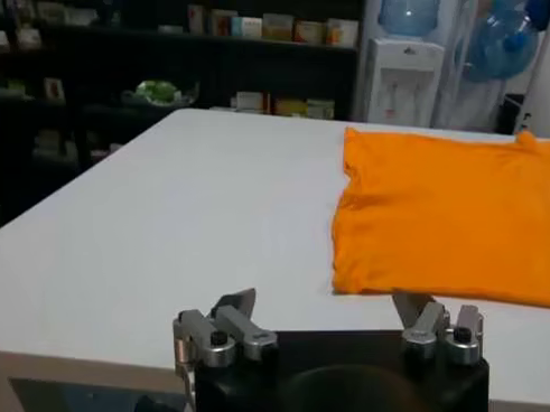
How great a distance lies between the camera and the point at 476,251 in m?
0.36

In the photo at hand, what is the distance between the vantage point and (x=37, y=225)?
15.56 inches

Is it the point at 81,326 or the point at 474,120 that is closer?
the point at 81,326

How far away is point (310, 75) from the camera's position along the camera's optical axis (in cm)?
196.7

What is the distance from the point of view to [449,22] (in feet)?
5.71

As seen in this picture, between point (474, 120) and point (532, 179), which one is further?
point (474, 120)

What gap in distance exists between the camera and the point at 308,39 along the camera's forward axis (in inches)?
71.19

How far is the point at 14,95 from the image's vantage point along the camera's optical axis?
2086 mm

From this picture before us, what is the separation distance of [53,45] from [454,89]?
1874 millimetres

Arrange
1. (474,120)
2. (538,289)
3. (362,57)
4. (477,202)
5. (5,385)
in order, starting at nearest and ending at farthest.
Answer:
(5,385), (538,289), (477,202), (362,57), (474,120)

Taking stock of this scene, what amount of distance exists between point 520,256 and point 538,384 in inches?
6.09

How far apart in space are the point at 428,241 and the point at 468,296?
0.271 ft

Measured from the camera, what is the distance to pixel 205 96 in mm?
2091

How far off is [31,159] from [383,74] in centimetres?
196.3

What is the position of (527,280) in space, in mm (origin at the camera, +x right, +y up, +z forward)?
(230, -68, 315)

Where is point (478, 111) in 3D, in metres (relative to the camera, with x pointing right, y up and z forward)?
(1.117, 0.518, 1.930)

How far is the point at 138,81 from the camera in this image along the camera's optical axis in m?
2.10

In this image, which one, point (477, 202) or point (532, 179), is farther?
point (532, 179)

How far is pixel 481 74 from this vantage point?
1.57 m

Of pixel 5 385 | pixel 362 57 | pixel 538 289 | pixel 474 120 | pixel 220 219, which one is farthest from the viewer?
pixel 474 120

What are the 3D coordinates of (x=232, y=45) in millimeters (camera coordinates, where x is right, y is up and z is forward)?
(-217, 835, 1961)

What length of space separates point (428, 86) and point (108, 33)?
147.1cm
